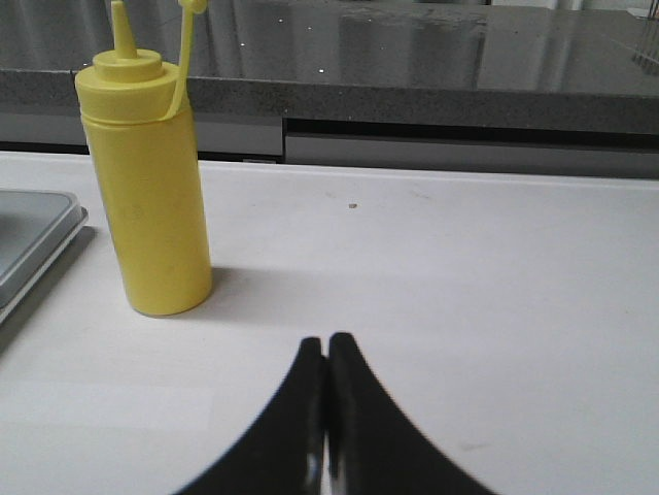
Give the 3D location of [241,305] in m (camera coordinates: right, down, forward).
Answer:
(-0.063, 0.052, 0.374)

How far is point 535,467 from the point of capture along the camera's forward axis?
0.268 meters

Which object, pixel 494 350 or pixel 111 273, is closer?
pixel 494 350

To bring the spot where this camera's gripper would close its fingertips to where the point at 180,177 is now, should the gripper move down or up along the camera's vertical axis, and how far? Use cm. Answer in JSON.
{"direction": "up", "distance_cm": 6.8}

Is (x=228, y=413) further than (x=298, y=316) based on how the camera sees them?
No

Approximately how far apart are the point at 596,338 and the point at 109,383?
1.052 feet

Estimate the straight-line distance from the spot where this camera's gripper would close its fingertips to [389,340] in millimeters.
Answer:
237

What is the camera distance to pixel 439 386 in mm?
314

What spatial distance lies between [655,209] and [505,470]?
14.47 inches

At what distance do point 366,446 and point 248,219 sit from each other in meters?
0.418

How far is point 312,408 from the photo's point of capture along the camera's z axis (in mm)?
82

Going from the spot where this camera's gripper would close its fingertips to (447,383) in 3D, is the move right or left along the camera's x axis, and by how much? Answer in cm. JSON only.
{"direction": "right", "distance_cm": 7.2}

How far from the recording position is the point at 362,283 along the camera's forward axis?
0.401 meters

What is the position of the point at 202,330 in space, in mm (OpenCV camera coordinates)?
(-85, 65, 350)

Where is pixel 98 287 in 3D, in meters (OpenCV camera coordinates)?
(-0.173, 0.039, 0.388)

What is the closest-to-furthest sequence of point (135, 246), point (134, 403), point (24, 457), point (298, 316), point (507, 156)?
point (24, 457), point (134, 403), point (135, 246), point (298, 316), point (507, 156)

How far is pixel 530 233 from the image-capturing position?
1.532 feet

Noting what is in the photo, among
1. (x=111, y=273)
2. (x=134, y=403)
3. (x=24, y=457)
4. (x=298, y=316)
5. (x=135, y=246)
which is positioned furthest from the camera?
(x=111, y=273)

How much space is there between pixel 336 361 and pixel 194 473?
7.96 inches

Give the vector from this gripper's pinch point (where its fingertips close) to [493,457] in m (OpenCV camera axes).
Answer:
(0.086, 0.086, 0.156)

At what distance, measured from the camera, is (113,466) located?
0.867ft

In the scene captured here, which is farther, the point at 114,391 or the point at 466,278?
the point at 466,278

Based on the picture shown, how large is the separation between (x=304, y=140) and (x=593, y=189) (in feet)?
1.038

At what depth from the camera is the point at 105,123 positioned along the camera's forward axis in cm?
28.2

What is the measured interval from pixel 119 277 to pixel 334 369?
0.344 metres

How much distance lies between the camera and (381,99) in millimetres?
528

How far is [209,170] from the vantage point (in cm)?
56.5
